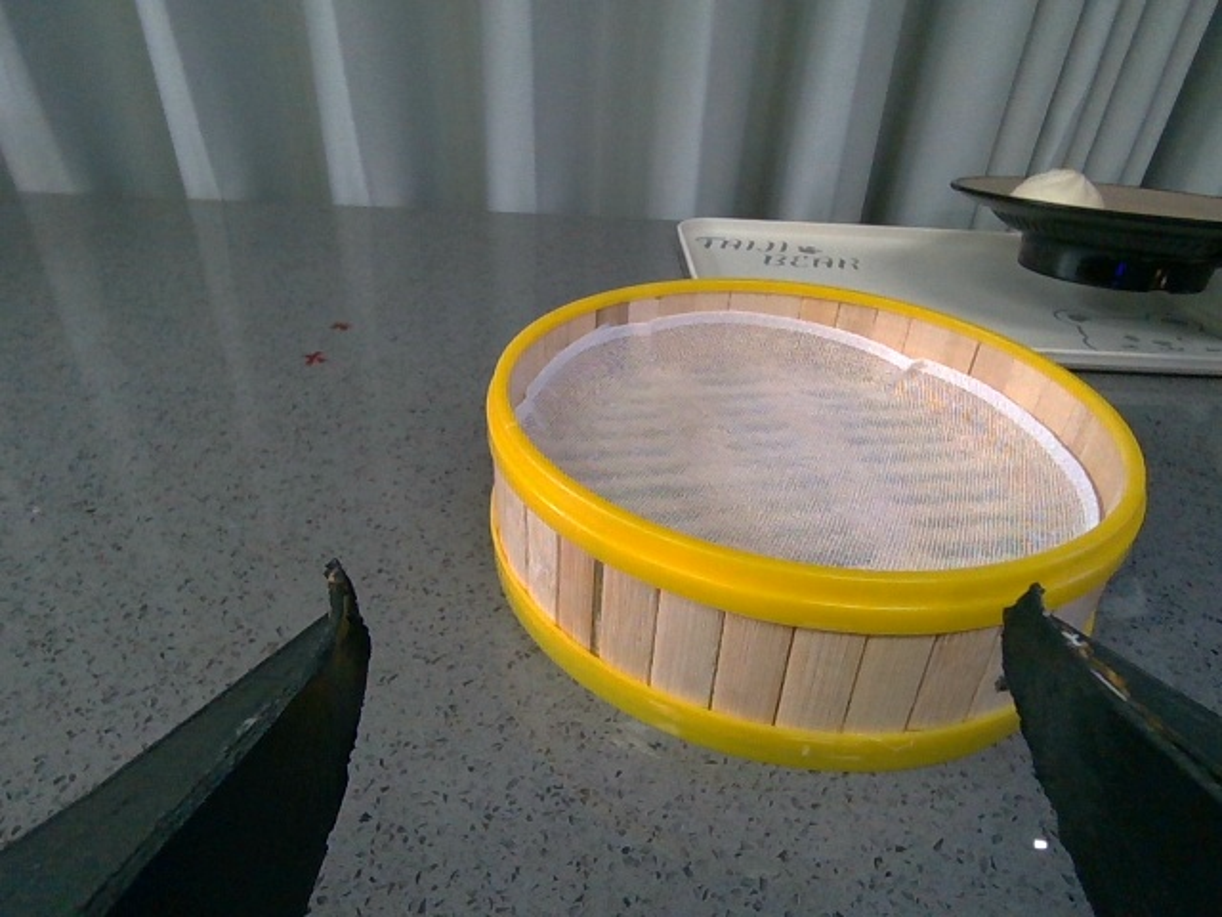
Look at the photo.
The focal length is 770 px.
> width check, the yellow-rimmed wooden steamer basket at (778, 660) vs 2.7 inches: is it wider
yes
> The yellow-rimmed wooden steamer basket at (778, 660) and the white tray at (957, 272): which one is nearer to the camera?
yellow-rimmed wooden steamer basket
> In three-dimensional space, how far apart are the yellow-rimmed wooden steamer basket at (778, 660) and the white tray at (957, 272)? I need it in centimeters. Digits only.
54.6
